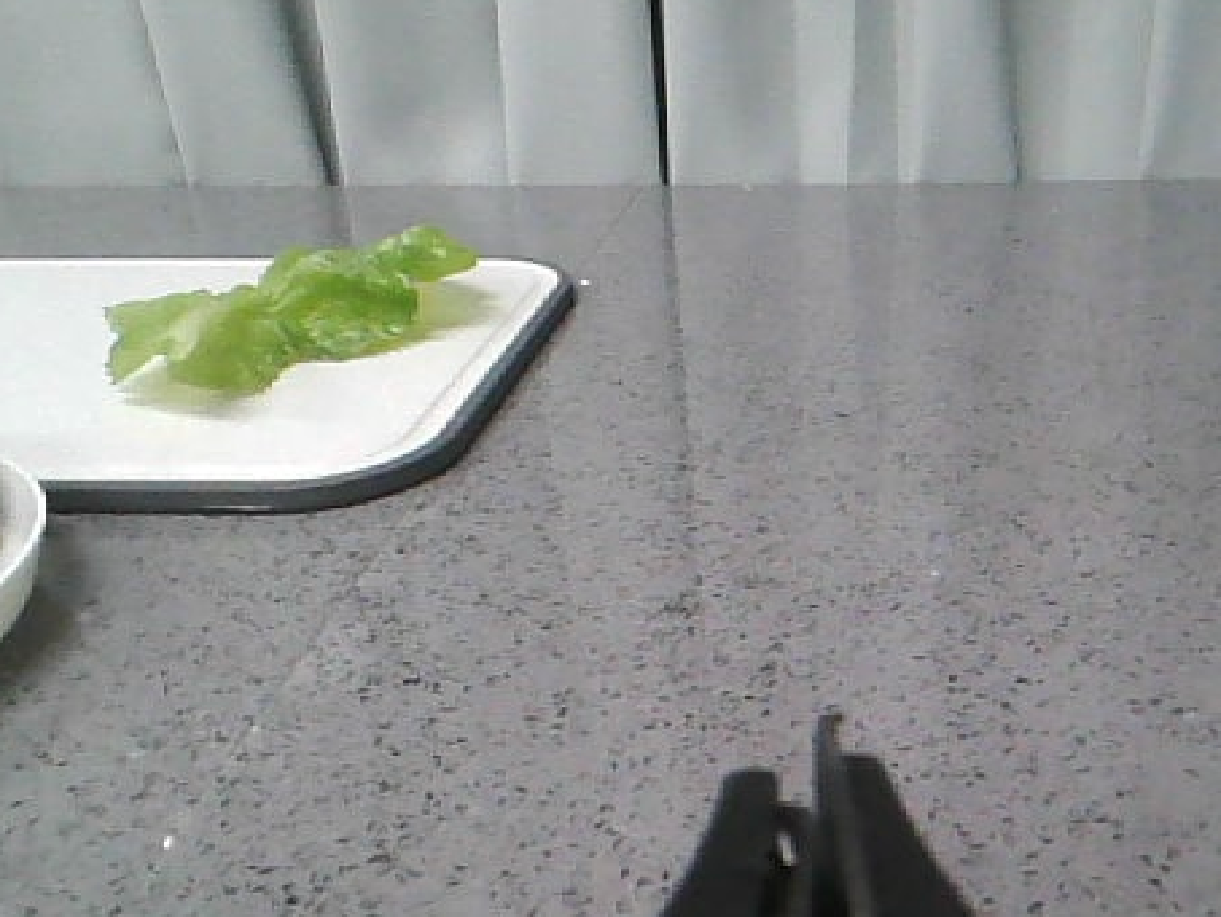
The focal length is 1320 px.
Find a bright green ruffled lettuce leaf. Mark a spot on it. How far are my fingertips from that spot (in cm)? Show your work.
Where the fingertips would meet: pixel (816, 867), depth ≈ 11.7 cm
Bright green ruffled lettuce leaf: pixel (326, 305), depth ≈ 48.5 cm
Ahead = object depth − fingertip depth = 48.5 − 11.7 = 36.8 cm
Right of the fingertips ≈ -16.9 cm
Down from the fingertips ≈ -10.5 cm
Straight-line distance = √(ahead² + right² + down²) = √(36.8² + (-16.9)² + (-10.5)²) = 41.8 cm
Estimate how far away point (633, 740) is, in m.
0.274
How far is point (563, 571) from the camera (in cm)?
34.3
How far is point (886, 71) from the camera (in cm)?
72.7
